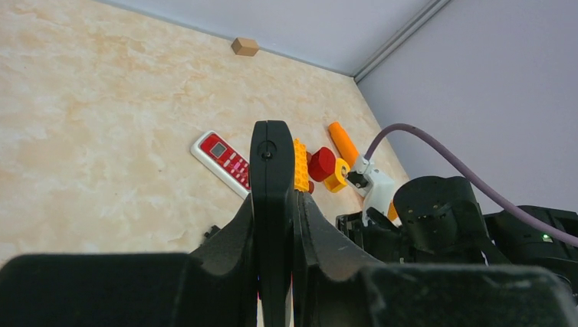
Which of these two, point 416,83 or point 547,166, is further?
point 416,83

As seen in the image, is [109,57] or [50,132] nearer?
[50,132]

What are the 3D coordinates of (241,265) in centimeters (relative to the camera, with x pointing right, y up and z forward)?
(-1.1, -2.4, 7.9)

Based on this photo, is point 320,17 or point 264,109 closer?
point 264,109

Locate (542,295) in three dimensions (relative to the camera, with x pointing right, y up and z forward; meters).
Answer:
(0.026, -0.014, 0.035)

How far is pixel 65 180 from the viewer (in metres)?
0.34

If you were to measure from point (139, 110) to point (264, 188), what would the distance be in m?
0.41

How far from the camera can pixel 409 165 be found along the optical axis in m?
0.90

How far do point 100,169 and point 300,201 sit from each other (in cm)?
31.8

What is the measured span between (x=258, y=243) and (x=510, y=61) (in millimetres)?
853

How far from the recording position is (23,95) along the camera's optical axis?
0.36 m

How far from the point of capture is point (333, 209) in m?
0.60

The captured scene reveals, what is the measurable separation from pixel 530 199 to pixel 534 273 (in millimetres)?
847

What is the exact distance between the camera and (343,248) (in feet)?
0.31

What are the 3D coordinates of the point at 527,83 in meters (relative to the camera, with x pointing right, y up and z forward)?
(0.518, 0.176, 0.722)

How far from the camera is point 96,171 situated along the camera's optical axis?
0.37m

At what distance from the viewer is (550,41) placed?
69.3 centimetres

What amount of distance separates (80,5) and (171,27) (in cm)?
14.5

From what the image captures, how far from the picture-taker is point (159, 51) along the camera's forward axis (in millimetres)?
530

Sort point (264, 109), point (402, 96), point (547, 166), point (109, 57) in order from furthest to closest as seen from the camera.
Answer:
point (402, 96), point (547, 166), point (264, 109), point (109, 57)

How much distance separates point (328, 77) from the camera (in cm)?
87.4

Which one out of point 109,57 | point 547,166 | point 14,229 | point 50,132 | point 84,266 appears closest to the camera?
point 84,266

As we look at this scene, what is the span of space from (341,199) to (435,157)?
37.2cm
